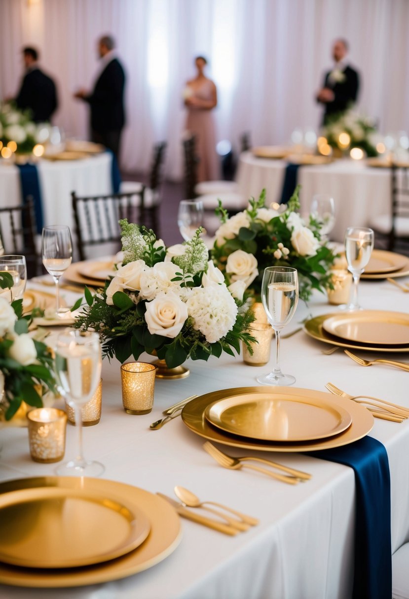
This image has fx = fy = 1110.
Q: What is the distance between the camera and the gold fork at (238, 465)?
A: 5.8 feet
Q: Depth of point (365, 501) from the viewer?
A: 5.8 feet
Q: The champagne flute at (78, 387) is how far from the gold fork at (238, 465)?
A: 1.0 feet
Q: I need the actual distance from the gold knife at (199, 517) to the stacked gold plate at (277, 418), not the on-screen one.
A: 1.1 feet
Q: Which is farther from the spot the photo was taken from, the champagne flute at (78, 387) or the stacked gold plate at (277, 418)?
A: the stacked gold plate
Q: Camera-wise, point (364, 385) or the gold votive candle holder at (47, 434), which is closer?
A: the gold votive candle holder at (47, 434)
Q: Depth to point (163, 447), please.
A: 6.0 feet
